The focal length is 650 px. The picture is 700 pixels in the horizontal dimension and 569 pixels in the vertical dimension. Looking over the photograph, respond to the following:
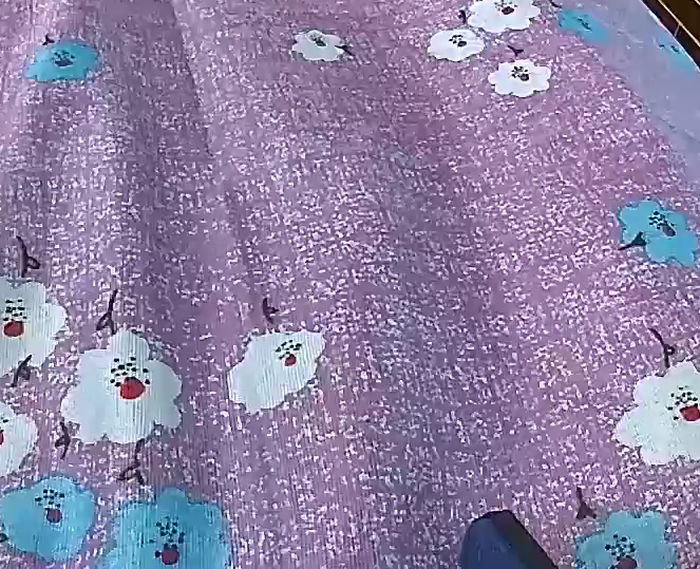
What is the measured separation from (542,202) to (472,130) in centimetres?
3.3

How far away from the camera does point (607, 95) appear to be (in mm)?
184

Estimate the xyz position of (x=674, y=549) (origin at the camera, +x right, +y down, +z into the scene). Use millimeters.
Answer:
(65, 47, 105)

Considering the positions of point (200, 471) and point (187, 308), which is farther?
point (187, 308)

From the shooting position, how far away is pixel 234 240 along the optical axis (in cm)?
14.4

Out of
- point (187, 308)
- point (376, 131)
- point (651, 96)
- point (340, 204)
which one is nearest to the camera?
point (187, 308)

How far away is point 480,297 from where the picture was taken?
0.14 metres

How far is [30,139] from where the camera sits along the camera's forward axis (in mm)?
147

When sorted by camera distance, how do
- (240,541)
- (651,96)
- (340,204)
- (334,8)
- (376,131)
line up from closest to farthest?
(240,541)
(340,204)
(376,131)
(651,96)
(334,8)

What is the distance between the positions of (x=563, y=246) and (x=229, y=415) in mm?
90

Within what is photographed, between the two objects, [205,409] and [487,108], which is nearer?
[205,409]

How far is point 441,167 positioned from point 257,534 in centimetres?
10.8

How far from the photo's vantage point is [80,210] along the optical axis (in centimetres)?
13.8

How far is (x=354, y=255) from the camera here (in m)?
0.15

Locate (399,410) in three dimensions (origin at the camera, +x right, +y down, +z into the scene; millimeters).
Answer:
(10, 24, 123)

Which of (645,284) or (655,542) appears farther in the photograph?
(645,284)

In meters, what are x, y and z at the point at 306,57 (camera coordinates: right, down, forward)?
(-0.011, -0.073, 0.200)

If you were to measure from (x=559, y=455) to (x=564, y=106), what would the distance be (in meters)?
0.11

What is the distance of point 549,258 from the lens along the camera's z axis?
152 millimetres

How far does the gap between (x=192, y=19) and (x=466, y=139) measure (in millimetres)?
103

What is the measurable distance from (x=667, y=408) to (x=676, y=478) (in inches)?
0.61

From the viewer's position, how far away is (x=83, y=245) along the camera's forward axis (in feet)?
0.44

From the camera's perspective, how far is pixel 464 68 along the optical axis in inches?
7.89
